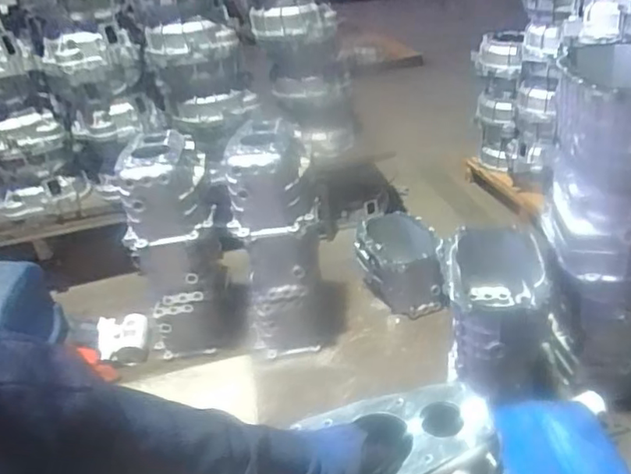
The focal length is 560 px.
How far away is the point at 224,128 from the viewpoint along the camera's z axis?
2573 mm

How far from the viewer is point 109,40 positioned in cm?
235.7

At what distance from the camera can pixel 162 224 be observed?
1238mm

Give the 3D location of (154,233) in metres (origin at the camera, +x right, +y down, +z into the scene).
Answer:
(-0.319, 0.000, 1.248)

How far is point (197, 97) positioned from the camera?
2.36 m

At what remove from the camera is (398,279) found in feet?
4.70

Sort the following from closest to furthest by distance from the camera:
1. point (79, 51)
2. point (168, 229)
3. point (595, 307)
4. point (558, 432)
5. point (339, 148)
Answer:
1. point (558, 432)
2. point (595, 307)
3. point (168, 229)
4. point (79, 51)
5. point (339, 148)

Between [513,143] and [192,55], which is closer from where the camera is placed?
[192,55]

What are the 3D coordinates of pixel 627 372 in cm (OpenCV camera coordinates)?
(63.2, 27.3, 103.0)

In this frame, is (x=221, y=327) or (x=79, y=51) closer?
(x=221, y=327)

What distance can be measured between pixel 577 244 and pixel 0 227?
93.94 inches

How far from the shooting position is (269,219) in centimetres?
118.2

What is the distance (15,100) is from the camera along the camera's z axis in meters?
2.37

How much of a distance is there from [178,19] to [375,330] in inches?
56.62

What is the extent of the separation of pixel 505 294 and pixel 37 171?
6.637ft

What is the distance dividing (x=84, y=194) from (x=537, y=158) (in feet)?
6.68

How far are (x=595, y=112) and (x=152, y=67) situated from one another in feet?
6.41

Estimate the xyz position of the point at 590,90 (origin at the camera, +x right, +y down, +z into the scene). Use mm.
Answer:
(403, -212, 787)

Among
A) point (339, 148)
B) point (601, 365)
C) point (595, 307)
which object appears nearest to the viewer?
point (595, 307)

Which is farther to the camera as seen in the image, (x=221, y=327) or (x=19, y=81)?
(x=19, y=81)

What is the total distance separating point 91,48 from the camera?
232.2 centimetres

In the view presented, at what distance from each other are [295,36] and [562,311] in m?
1.85

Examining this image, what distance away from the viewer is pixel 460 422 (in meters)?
0.59
